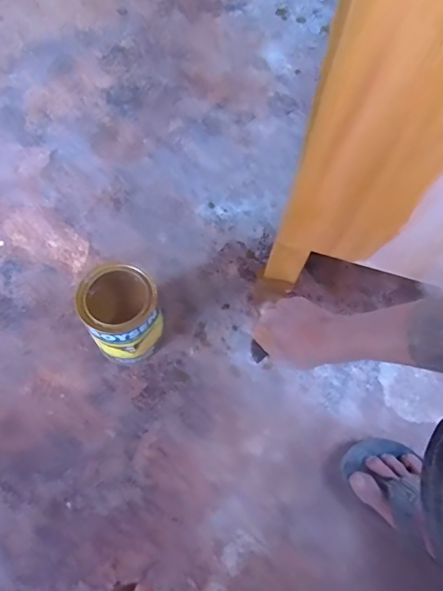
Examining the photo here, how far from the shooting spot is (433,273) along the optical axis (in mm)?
574

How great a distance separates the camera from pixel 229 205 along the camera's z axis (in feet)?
2.686

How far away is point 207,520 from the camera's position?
0.584 m

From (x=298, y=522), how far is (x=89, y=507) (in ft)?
0.936

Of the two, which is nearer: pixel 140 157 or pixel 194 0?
pixel 140 157

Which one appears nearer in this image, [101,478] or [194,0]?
[101,478]

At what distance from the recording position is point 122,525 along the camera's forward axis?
57.3cm

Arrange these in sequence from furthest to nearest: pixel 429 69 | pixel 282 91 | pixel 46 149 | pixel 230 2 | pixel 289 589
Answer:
pixel 230 2 → pixel 282 91 → pixel 46 149 → pixel 289 589 → pixel 429 69

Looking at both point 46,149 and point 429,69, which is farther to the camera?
point 46,149

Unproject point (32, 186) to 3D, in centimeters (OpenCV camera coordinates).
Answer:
(-36.2, -20.8, 82.3)

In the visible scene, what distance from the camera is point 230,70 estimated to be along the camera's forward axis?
1.013 m

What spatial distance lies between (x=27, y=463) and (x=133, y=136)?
636mm

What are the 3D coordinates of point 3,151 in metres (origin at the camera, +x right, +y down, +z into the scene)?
(-0.435, -0.287, 0.858)

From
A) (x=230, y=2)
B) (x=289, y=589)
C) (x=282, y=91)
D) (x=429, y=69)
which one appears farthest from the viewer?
(x=230, y=2)

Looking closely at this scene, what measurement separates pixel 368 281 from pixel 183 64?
0.682 m

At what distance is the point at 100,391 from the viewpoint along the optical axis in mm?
650

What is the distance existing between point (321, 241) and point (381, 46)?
26.9 cm

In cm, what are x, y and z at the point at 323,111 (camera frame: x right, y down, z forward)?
(10.2, -18.4, 43.0)

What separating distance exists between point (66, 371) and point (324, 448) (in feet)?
1.328

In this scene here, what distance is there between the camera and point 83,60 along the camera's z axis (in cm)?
98.9

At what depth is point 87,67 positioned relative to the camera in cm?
97.9

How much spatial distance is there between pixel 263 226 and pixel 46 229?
1.297ft

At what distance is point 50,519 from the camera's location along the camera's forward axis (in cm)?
57.7
